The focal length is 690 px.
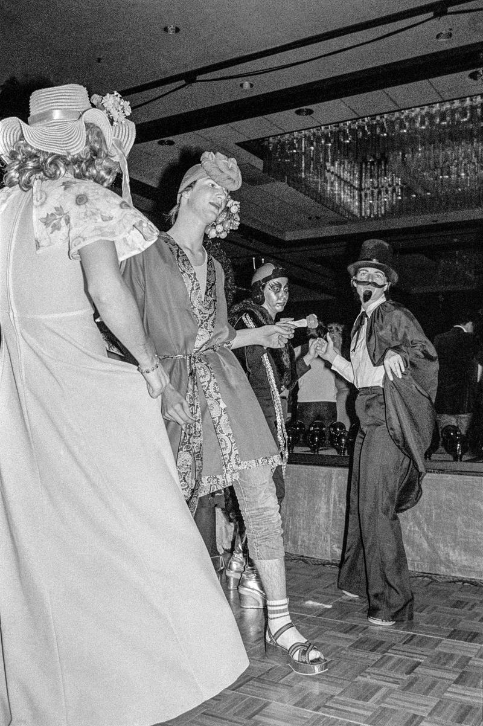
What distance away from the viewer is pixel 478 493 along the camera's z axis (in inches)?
129

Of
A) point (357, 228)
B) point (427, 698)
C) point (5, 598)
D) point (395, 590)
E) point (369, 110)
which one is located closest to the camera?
point (5, 598)

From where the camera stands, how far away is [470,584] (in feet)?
10.8

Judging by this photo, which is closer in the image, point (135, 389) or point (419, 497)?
point (135, 389)

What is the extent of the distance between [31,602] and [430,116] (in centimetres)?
586

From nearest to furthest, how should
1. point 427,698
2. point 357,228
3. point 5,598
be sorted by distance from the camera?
point 5,598 → point 427,698 → point 357,228

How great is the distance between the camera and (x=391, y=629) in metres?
2.62

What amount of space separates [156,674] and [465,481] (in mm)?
2172

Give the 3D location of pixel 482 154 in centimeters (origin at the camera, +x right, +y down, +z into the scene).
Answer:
(230, -198, 653)

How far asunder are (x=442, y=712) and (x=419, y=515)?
1.64m

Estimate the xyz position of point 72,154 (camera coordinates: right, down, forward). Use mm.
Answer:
(-425, -525, 1727)

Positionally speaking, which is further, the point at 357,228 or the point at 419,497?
the point at 357,228

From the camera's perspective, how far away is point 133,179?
833 centimetres

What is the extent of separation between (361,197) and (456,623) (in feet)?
19.4

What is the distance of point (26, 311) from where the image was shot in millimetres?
1653

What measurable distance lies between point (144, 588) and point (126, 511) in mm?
182

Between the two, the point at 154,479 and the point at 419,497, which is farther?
the point at 419,497

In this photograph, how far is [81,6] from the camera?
4648 mm

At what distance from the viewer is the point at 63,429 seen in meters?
1.61

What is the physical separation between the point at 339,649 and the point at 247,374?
136 cm

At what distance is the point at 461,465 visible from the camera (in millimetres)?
3416

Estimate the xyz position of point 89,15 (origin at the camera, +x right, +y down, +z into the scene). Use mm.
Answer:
(-1061, -2419, 4773)

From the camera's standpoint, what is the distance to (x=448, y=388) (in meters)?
6.02
